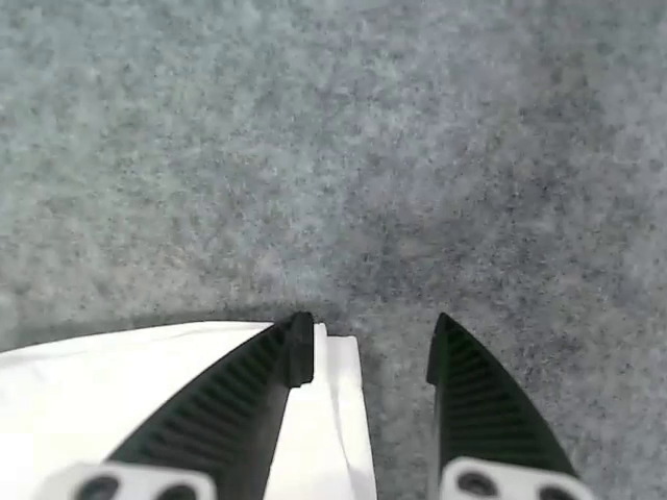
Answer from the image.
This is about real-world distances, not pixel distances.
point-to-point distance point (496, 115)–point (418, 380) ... 88 mm
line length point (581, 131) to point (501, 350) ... 74 mm
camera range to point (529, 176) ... 149 mm
